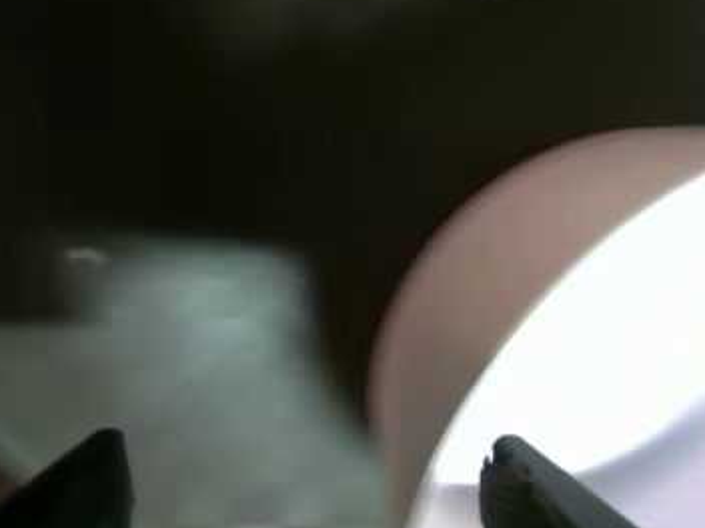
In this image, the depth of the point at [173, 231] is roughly 10.9 centimetres.
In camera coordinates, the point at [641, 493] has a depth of 15.2 centimetres.
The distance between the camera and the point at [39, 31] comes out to 9.1 centimetres.
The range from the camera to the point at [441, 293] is 12.2 centimetres.
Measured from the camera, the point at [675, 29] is 12.4 centimetres away.
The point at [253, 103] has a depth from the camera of 10.5 centimetres.
